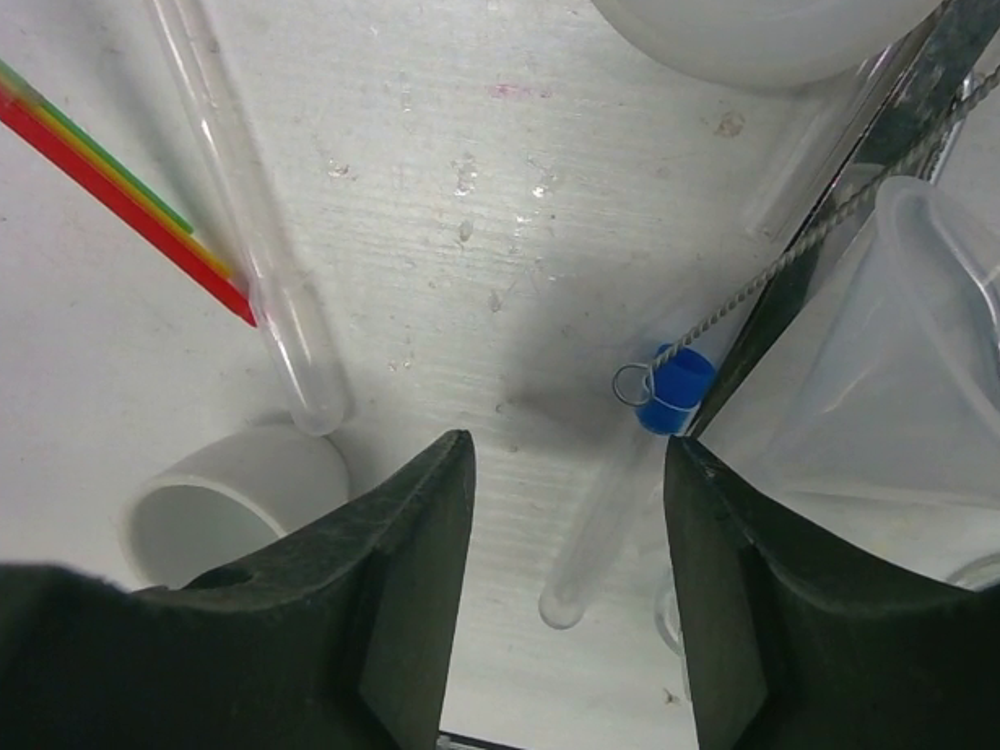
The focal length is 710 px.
### Determine the axial distance between the fingertips and the blue cap. (in inches)
Roughly 0.5 inches ahead of the tips.

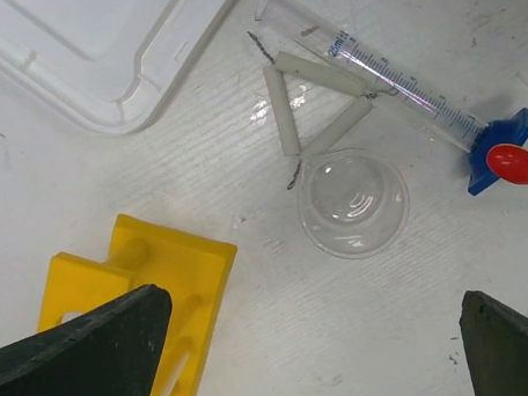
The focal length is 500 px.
### Determine the axial distance between the fingertips and the white lid at column 92, row 28. (in inches)
Roughly 8.0 inches ahead of the tips.

